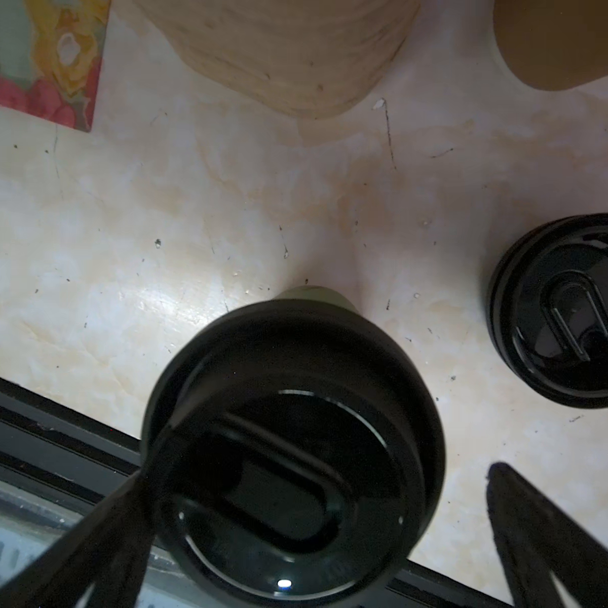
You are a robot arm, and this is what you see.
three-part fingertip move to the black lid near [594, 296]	0.14 metres to the right; 0.00 metres up; 0.10 metres forward
